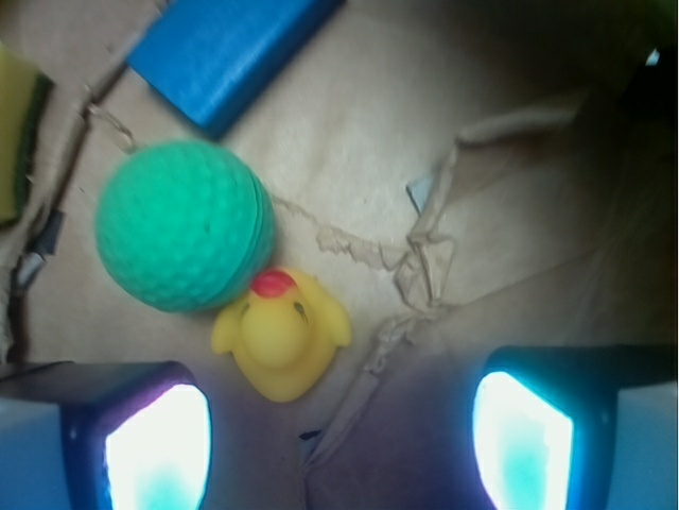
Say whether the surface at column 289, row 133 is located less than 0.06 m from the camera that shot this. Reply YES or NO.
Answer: NO.
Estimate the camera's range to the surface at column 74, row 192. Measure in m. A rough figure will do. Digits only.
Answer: 0.10
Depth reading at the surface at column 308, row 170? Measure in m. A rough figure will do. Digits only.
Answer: 0.10
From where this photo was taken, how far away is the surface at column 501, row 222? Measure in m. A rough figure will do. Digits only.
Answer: 0.10
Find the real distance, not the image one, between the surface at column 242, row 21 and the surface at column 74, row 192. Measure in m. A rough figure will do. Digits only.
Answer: 0.07
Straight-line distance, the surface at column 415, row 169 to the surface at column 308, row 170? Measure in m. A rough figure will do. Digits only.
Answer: 0.03
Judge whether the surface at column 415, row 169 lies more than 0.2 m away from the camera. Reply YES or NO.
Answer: NO.
